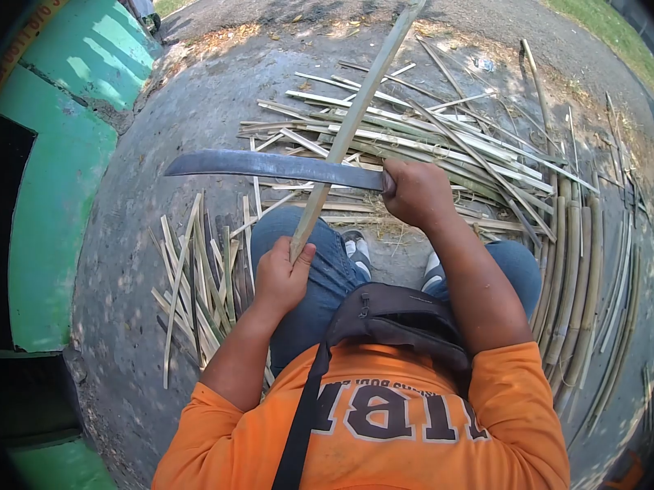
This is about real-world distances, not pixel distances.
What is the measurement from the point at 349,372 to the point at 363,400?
0.05 meters

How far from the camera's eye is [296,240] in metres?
0.36

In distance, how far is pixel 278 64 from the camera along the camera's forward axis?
1.04 metres

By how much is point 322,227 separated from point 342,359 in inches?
8.99

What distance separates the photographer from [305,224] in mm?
353

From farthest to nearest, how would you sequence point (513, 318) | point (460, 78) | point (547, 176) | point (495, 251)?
point (460, 78)
point (547, 176)
point (495, 251)
point (513, 318)

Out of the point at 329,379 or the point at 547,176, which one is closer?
the point at 329,379

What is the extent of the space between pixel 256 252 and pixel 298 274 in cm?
10.5

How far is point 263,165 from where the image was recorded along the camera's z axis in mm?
286

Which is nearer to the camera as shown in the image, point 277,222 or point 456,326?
point 456,326

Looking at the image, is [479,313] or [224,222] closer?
[479,313]

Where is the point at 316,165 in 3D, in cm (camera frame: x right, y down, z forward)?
(-1.4, -10.1, 30.8)

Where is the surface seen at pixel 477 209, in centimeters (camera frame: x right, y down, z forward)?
(50.7, -12.3, 73.6)

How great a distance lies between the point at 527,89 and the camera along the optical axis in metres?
0.78

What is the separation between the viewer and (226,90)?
3.460ft

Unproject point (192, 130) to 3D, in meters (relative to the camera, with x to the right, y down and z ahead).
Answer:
(-0.659, -0.560, 1.007)

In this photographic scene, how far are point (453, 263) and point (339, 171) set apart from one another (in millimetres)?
193

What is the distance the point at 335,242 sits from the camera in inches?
17.83

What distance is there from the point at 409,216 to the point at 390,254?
0.45 metres

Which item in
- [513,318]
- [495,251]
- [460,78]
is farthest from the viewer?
[460,78]

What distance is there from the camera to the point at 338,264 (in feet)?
1.46

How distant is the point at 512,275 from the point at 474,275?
0.362ft

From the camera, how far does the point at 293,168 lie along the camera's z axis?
29.9 centimetres
